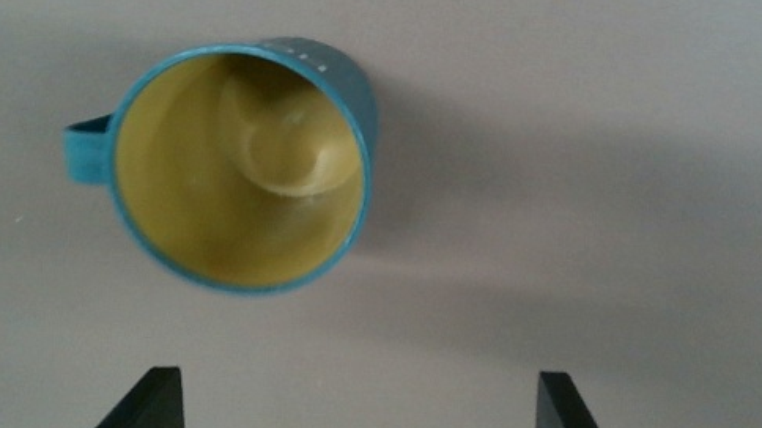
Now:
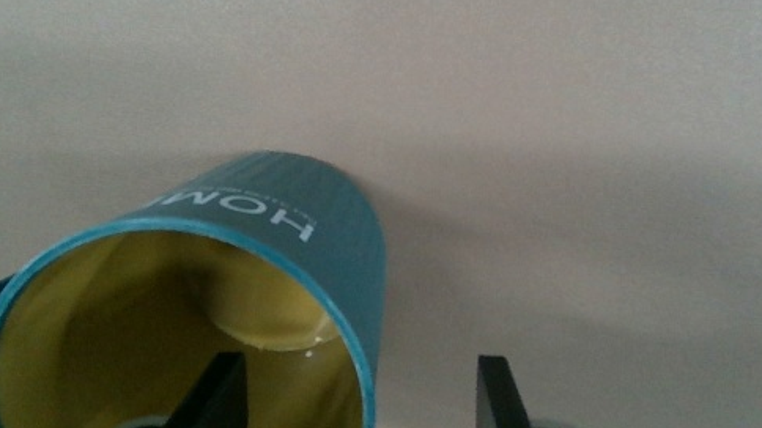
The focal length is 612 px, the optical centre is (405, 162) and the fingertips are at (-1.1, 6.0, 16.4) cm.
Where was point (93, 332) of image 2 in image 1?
[165, 154]
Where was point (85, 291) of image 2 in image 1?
[169, 112]
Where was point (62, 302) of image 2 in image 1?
[155, 118]
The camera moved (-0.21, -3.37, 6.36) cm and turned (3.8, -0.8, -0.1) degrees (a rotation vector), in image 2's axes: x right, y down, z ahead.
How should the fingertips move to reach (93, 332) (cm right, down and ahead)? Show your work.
Match in image 1: (165, 154)
Lens distortion: small
With the camera's turn undone = (165, 154) rotated by (-3.8, 0.8, 0.1) degrees = (174, 194)
Disparity in y = 194 − 332 = -138 px
Pixels from centre = 194 − 162 = 32 px
Depth = (focal length × move down − pixels from centre × move ahead) ÷ disparity = (612 × (-3.37) − 32 × 6.36) ÷ (-138) = (-2062.44 − 203.52) ÷ (-138) = -2265.96 ÷ (-138) = 16.4 cm
Right of the camera = (x − centre x) × depth ÷ focal length = (93 − 405) × 16.4 ÷ 612 = -8.4 cm
Down from the camera = (y − centre y) × depth ÷ focal length = (332 − 162) × 16.4 ÷ 612 = 4.6 cm
From the fingertips = (right, down, depth) − fingertips = (-8.4, 4.6, 16.4) − (-1.1, 6.0, 16.4) = (-7.3, -1.4, 0.0) cm
Between the fingers? no
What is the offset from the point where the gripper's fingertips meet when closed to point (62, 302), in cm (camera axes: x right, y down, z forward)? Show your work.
Match in image 1: (155, 118)
Lens distortion: small
With the camera's turn undone = (155, 118) rotated by (-3.8, 0.8, 0.1) degrees = (166, 158)
Disparity in y = 158 − 302 = -144 px
Pixels from centre = 158 − 162 = -4 px
Depth = (focal length × move down − pixels from centre × move ahead) ÷ disparity = (612 × (-3.37) − (-4) × 6.36) ÷ (-144) = (-2062.44 − (-25.44)) ÷ (-144) = -2037 ÷ (-144) = 14.1 cm
Right of the camera = (x − centre x) × depth ÷ focal length = (62 − 405) × 14.1 ÷ 612 = -7.9 cm
Down from the camera = (y − centre y) × depth ÷ focal length = (302 − 162) × 14.1 ÷ 612 = 3.2 cm
From the fingertips = (right, down, depth) − fingertips = (-7.9, 3.2, 14.1) − (-1.1, 6.0, 16.4) = (-6.8, -2.8, -2.3) cm
Between the fingers? no
